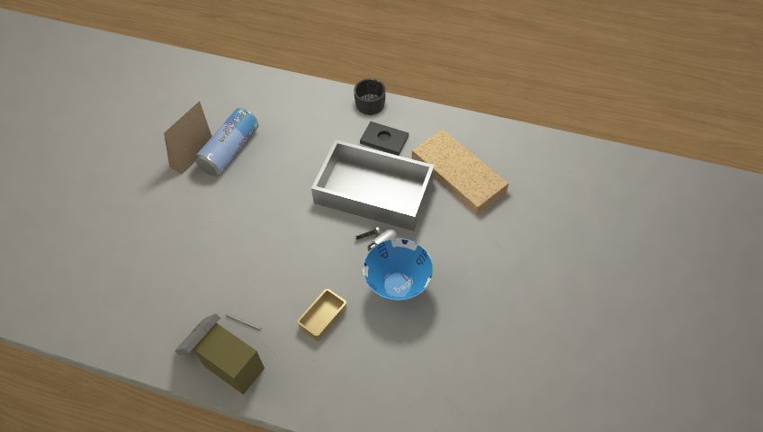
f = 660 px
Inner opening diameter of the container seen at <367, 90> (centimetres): 5 cm
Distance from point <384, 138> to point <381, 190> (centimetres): 12 cm
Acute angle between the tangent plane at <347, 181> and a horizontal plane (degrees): 0 degrees
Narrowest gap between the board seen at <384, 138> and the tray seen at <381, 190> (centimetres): 4 cm
